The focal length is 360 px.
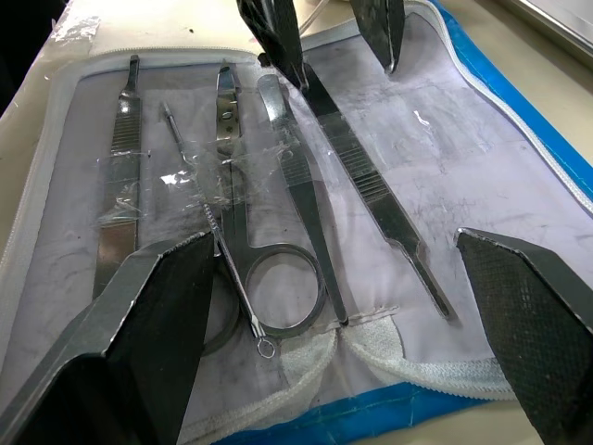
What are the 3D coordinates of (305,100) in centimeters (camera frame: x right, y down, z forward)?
(0.2, -4.9, 15.3)

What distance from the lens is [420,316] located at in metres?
0.09

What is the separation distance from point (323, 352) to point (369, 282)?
23mm

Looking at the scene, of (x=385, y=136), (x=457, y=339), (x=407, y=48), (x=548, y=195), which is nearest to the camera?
(x=457, y=339)

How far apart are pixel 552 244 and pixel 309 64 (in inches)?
4.92

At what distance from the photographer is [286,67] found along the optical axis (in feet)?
0.48

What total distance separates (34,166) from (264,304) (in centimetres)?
10.9

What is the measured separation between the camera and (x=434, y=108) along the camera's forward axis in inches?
5.70

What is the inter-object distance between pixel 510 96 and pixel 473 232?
82 millimetres

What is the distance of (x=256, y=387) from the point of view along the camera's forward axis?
85mm

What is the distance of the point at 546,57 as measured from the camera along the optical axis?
0.537 ft

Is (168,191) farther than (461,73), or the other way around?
(461,73)

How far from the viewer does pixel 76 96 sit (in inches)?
6.55

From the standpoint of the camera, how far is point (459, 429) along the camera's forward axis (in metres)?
0.08

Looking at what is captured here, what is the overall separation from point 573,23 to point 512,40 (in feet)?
0.09

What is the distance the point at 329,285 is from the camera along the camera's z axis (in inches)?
3.97

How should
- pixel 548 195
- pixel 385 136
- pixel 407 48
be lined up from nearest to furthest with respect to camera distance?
pixel 548 195 < pixel 385 136 < pixel 407 48

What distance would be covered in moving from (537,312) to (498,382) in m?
0.03

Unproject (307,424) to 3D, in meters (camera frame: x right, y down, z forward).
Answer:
(0.002, 0.046, 0.080)

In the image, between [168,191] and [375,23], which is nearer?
[168,191]

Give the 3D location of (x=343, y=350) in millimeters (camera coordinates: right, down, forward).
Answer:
(11, 33, 89)

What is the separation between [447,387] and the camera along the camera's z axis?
0.272 feet

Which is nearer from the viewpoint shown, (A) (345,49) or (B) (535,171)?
(B) (535,171)
